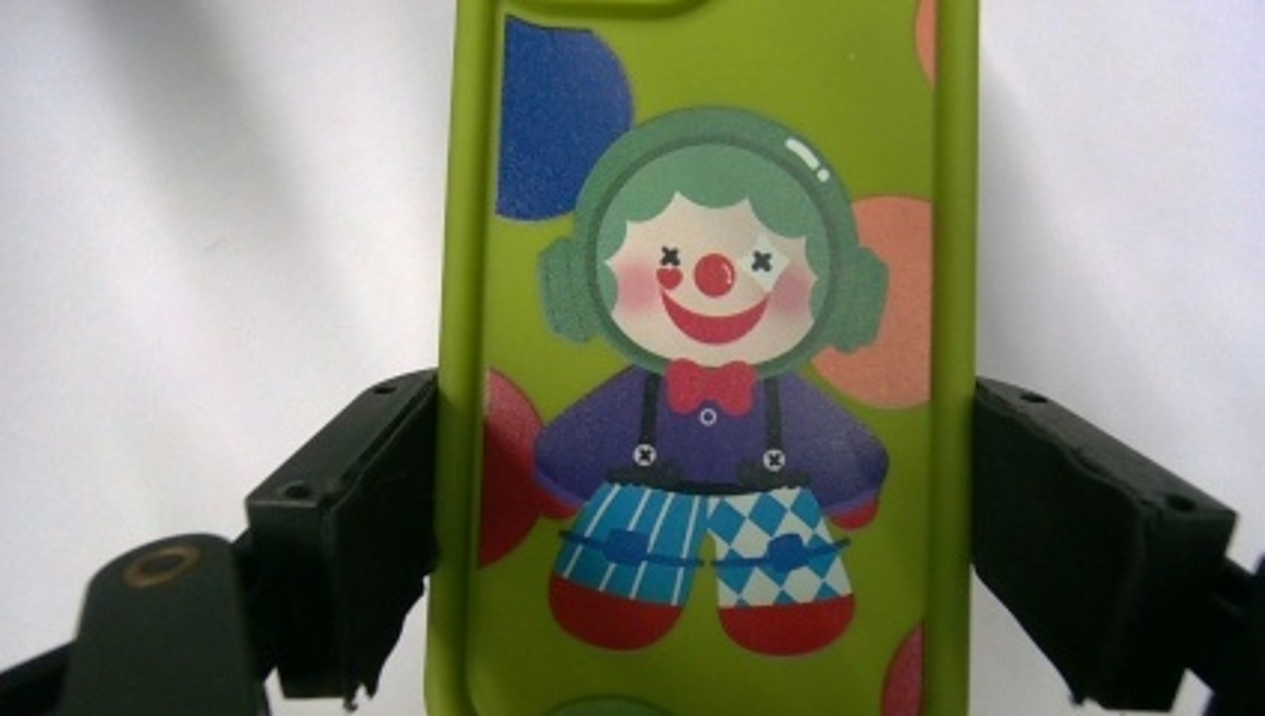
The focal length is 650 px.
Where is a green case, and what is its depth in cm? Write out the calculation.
Pixel: (708, 338)
Opposite edges: (444, 354), (972, 361)
Span in pixels = √((972 − 444)² + (361 − 354)²) = 528 px
Physical span ≈ 6.4 cm
Depth = focal length × physical span / span in pixels = 650 × 6.4 / 528 = 7.9 cm
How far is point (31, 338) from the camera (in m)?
0.151
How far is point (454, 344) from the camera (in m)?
0.079
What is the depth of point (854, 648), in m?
0.077
